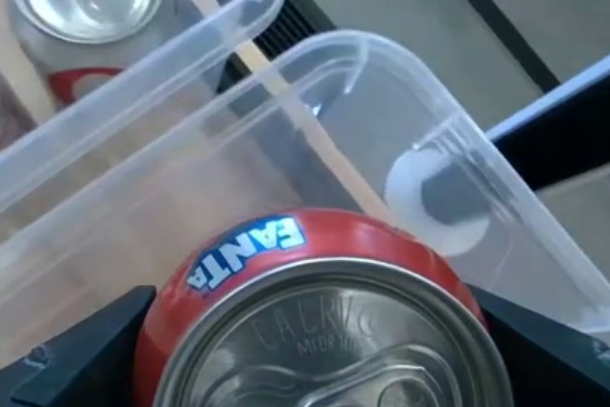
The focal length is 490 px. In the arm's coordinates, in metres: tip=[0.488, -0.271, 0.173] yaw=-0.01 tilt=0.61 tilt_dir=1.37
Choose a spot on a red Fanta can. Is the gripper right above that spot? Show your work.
Red Fanta can: pixel (313, 366)
Where the gripper would land: (312, 313)
Offset right in the image ≈ -0.007 m
Offset up in the image ≈ -0.010 m
Image right, in the arm's axes = (cos(yaw), sin(yaw)) = (cos(-0.01), sin(-0.01)) = (1.000, -0.010)
Image up, in the arm's axes = (-sin(yaw), cos(yaw)) = (0.010, 1.000)
Move = offset right · image right + offset up · image up = -0.007 · (1.000, -0.010) + (-0.010) · (0.010, 1.000) = (-0.007, -0.010) m
Target = tip + move = (0.488, -0.271) + (-0.007, -0.010) = (0.481, -0.281) m
Distance to move = √((-0.007)² + (-0.010)²) = 0.012 m
Lined up (within 0.02 m)? 0.012 < 0.02, so yes
